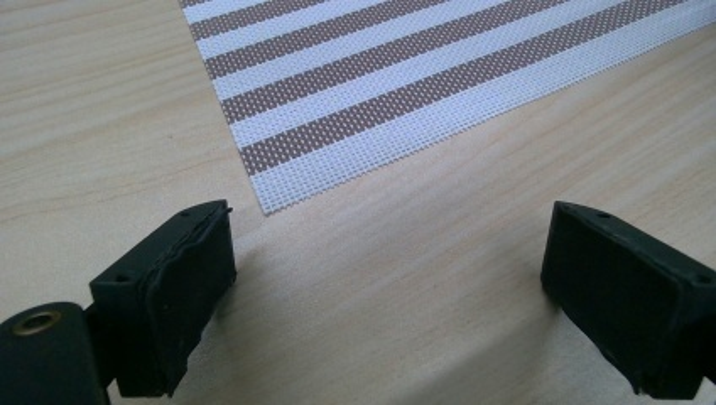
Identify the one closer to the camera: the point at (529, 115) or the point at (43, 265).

The point at (43, 265).

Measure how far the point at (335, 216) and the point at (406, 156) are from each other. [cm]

3.2 centimeters.

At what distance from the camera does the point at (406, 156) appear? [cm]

12.1 centimeters.

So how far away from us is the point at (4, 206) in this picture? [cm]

11.2 centimeters.

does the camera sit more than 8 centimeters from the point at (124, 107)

Yes.

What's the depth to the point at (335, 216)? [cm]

11.1 centimeters.

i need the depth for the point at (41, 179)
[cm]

11.6 centimeters.

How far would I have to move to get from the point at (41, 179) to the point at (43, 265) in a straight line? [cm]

3.0 centimeters.

